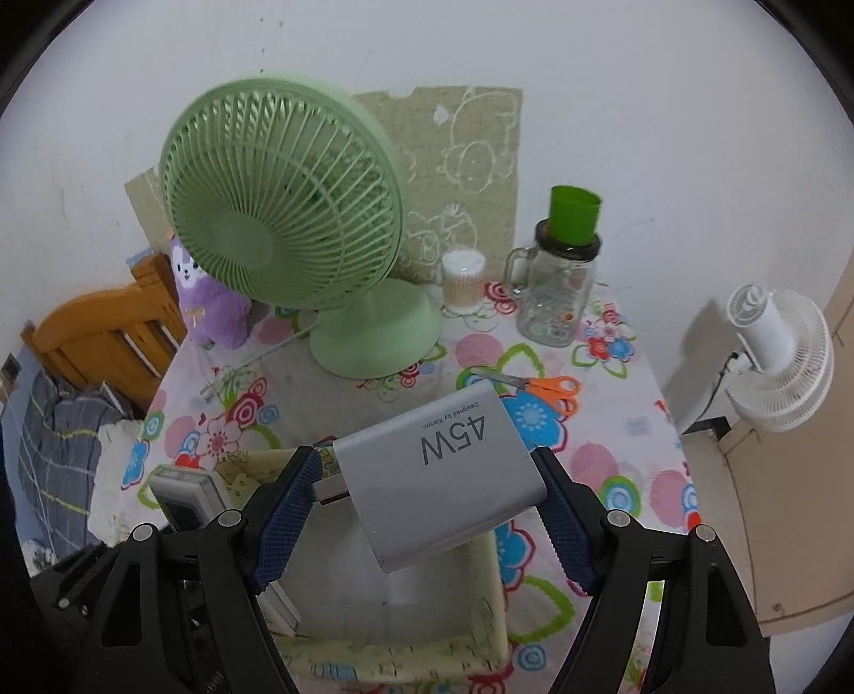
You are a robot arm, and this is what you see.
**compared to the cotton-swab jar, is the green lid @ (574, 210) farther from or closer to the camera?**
Closer

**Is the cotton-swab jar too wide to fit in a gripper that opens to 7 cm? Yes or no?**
No

